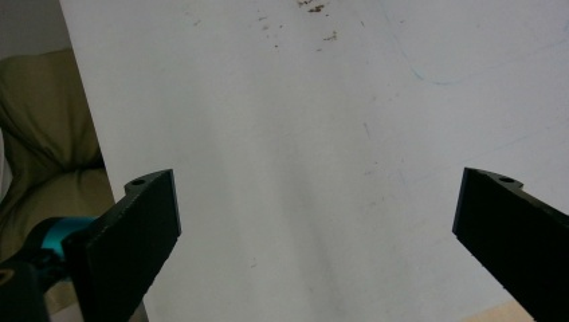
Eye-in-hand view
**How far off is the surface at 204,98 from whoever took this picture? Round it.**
27 cm

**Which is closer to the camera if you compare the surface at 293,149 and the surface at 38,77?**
The surface at 293,149

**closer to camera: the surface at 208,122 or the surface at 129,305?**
The surface at 129,305

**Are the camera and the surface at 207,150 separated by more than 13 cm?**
Yep

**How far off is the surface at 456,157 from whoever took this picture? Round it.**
26 cm

